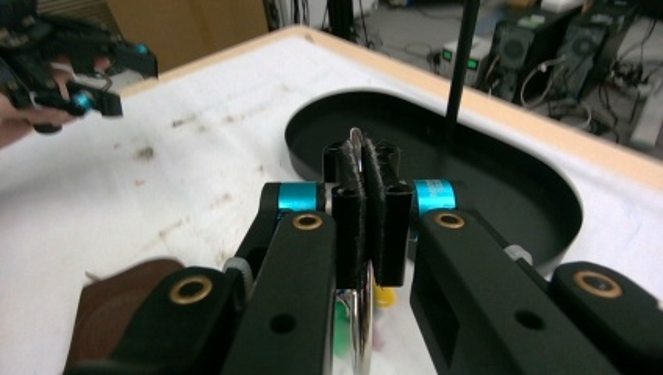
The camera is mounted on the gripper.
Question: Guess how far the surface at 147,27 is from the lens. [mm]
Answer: 1618 mm.

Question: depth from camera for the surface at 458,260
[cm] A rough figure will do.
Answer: 6 cm.

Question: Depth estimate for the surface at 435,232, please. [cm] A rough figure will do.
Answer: 7 cm.

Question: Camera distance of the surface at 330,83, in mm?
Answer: 502 mm.

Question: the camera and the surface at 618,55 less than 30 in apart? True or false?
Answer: False.

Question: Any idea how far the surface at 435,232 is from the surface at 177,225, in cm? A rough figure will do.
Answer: 31 cm.

